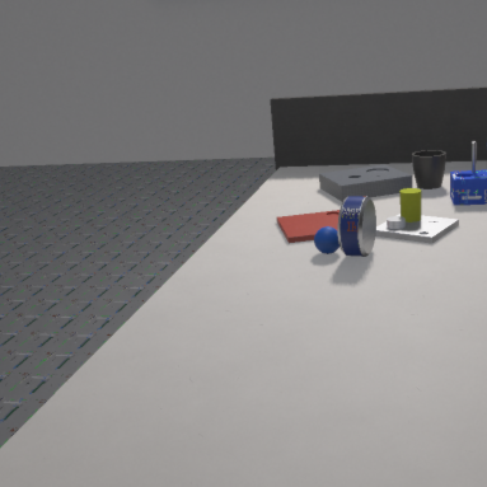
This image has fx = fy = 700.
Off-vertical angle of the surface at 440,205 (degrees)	90 deg
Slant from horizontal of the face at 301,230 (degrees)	2 deg
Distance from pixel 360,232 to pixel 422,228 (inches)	6.3 in
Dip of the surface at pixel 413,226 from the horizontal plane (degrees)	2 deg
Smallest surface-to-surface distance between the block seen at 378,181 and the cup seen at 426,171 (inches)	0.6 in
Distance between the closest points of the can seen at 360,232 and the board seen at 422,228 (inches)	1.9 in
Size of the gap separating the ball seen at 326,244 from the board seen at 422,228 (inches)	3.2 in
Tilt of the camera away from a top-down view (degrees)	72 deg
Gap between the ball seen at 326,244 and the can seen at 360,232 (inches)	0.3 in
